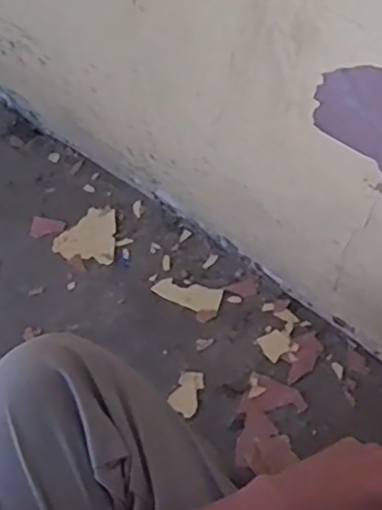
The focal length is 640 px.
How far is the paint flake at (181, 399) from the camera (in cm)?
73.6
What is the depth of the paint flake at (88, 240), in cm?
84.9
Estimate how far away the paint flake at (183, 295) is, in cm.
79.4
